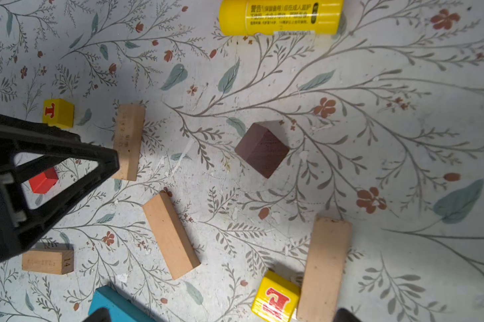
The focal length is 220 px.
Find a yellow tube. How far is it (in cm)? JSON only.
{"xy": [245, 16], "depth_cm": 18.3}
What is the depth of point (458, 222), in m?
0.15
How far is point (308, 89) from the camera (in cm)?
18.5
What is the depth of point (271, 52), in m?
0.20
